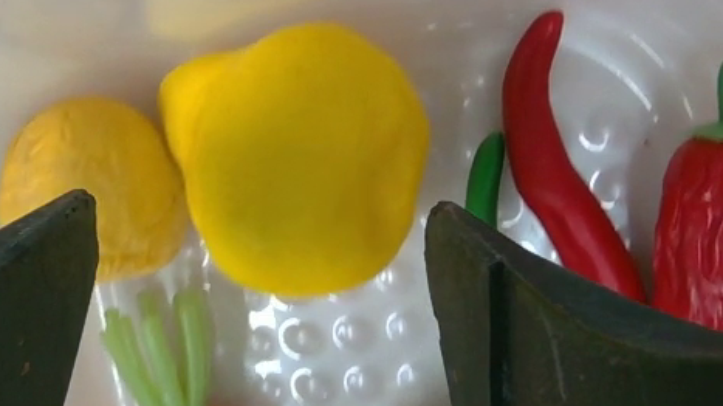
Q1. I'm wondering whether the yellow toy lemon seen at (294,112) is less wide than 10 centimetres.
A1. yes

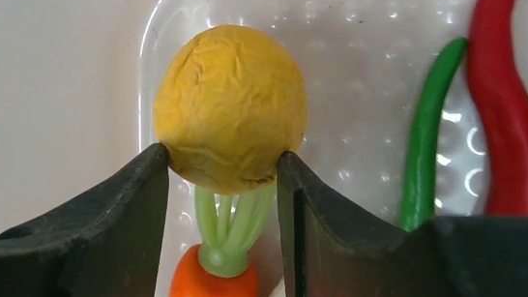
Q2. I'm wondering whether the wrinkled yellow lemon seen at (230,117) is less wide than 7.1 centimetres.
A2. yes

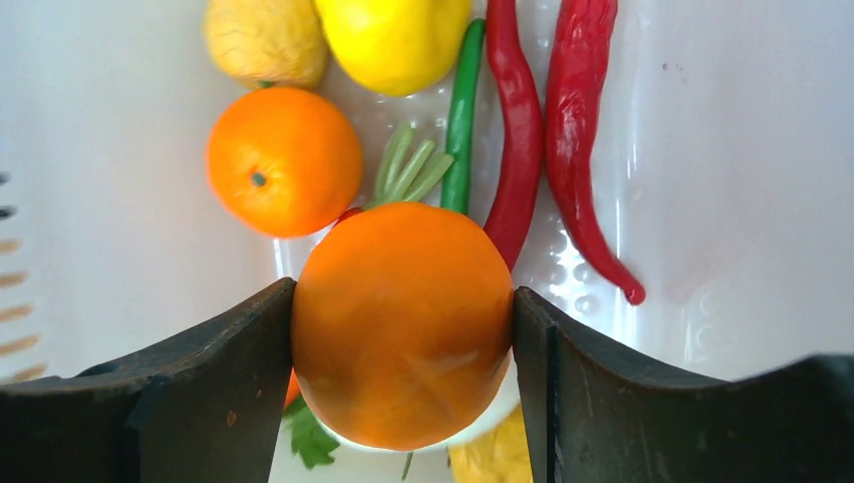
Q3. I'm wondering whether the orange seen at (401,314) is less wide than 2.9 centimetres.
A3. no

